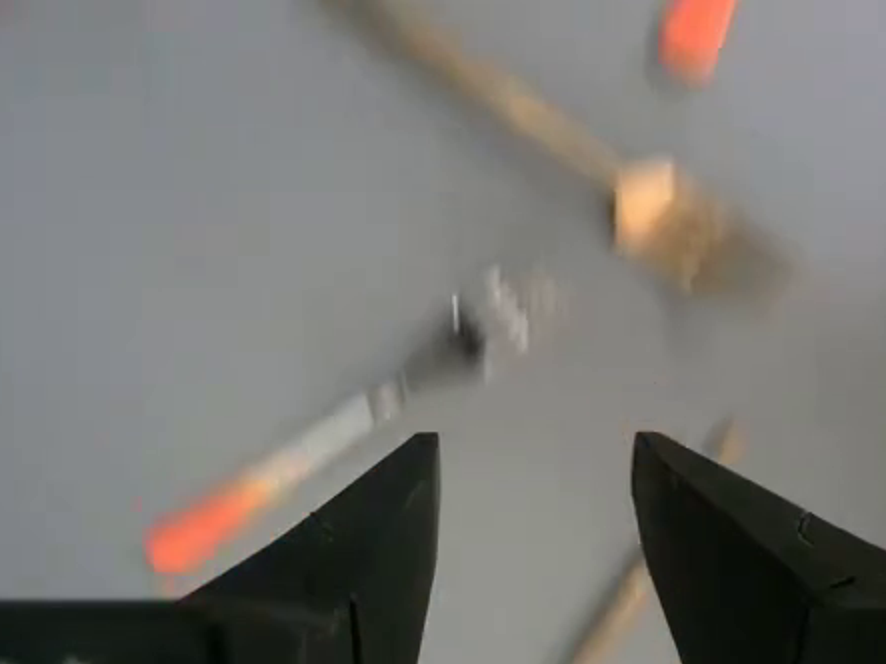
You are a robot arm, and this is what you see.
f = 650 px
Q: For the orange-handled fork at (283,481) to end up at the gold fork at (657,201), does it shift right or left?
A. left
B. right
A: B
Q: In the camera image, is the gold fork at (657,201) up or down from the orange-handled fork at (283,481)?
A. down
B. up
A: B
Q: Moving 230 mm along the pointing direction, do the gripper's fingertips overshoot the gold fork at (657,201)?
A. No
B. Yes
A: B
